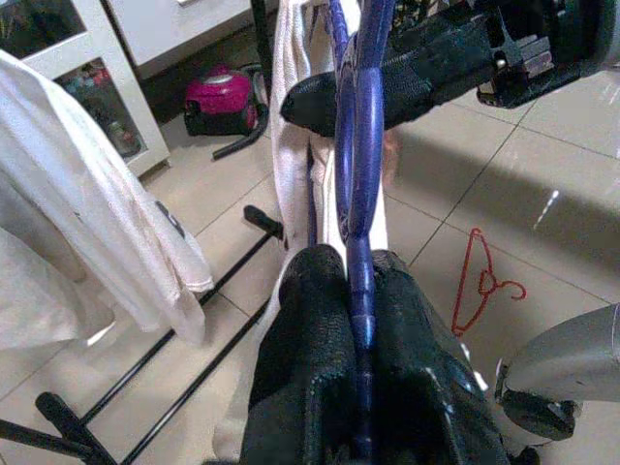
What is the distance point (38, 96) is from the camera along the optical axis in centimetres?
30.7

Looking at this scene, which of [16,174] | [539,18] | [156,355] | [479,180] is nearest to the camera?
[539,18]

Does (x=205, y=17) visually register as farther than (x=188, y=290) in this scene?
Yes

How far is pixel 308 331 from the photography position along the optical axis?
0.209 ft

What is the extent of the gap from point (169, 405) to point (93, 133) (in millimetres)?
723

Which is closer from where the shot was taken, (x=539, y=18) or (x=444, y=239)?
(x=539, y=18)

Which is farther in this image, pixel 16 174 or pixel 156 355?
pixel 156 355

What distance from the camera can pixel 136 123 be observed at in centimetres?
112.2

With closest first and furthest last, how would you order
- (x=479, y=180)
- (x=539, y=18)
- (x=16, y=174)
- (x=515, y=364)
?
(x=539, y=18)
(x=16, y=174)
(x=515, y=364)
(x=479, y=180)

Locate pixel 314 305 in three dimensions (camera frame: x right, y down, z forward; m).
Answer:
(0.000, 0.012, 0.069)

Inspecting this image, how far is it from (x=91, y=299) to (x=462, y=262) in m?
0.877

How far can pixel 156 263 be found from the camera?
421mm

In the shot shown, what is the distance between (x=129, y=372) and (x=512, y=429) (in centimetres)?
80.1

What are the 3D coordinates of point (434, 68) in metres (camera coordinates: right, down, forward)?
(0.048, -0.067, 0.157)

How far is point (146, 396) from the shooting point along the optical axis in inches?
34.71

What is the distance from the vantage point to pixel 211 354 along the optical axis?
93.0 cm

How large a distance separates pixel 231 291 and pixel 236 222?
0.756ft

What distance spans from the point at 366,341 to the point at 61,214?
0.444 meters

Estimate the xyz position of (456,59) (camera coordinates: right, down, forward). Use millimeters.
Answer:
(57, -70, 156)

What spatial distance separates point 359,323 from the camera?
6.7 cm

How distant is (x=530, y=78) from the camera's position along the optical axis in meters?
0.162

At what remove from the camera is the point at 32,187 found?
1.272 feet

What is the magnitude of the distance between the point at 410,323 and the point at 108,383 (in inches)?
40.70
